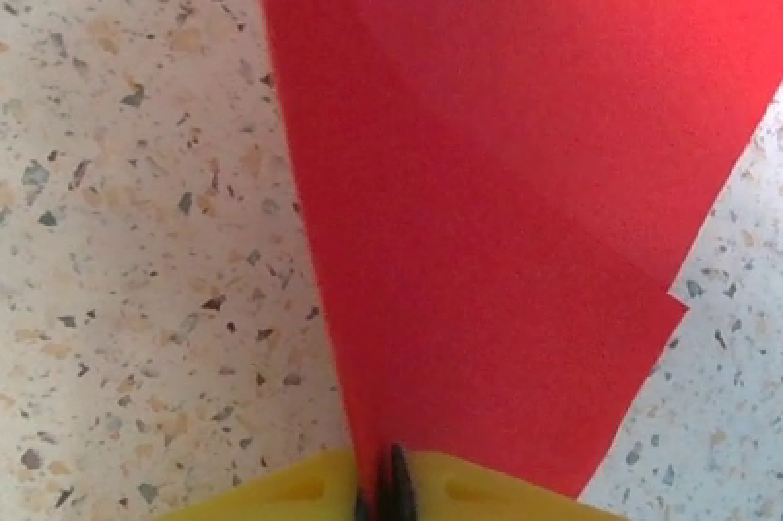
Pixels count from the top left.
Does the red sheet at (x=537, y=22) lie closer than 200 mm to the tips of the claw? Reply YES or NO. YES
